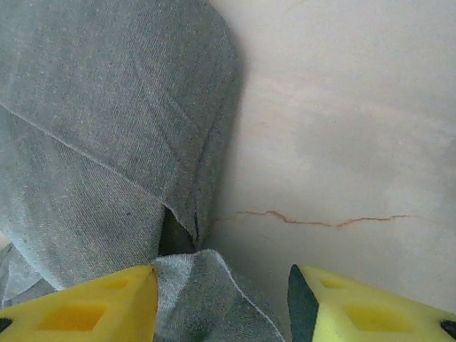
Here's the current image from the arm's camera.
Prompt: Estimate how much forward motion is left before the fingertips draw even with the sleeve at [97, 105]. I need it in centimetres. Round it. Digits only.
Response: 4

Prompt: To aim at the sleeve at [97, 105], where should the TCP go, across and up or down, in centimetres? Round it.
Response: 4 to the left / 4 up

